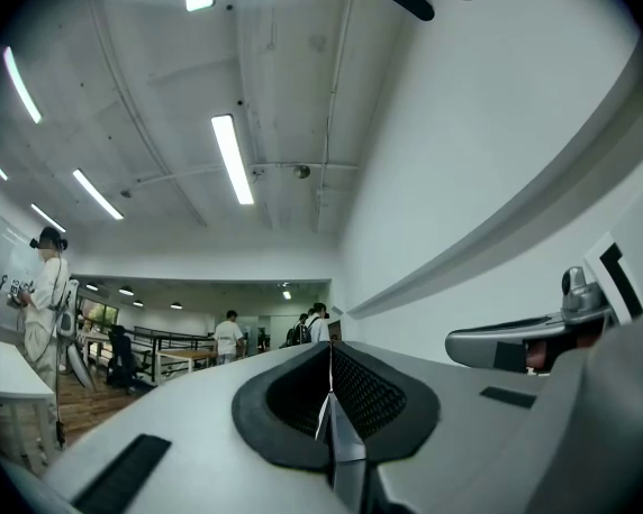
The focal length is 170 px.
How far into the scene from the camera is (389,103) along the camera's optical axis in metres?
1.08

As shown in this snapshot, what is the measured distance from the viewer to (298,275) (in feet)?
9.83

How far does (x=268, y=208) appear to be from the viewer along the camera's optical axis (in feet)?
9.12

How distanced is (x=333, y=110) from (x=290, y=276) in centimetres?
250.1

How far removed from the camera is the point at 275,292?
15.491ft

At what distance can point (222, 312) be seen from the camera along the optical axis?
4.31 metres

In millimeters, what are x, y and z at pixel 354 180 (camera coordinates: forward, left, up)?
(2163, -443, 1048)

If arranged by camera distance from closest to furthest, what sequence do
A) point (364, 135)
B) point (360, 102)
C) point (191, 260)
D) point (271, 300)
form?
1. point (360, 102)
2. point (364, 135)
3. point (191, 260)
4. point (271, 300)

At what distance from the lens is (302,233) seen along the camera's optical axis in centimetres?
335.2

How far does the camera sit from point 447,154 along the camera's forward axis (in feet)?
2.11

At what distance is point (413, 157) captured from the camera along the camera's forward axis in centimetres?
92.6

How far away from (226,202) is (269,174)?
46.39 inches

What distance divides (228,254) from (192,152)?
72.56 inches

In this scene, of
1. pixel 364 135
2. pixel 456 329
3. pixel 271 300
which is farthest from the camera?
pixel 271 300

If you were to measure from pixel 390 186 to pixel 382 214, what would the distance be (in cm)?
25.6

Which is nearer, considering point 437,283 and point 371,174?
point 437,283

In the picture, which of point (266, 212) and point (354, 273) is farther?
point (266, 212)

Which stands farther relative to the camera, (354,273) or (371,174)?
(354,273)

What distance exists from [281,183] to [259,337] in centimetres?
398.8

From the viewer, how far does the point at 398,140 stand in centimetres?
106.3

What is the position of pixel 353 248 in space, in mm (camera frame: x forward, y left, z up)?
(2289, -437, 116)

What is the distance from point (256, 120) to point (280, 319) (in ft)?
14.66

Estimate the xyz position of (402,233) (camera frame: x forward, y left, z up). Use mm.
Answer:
(1115, -572, 164)
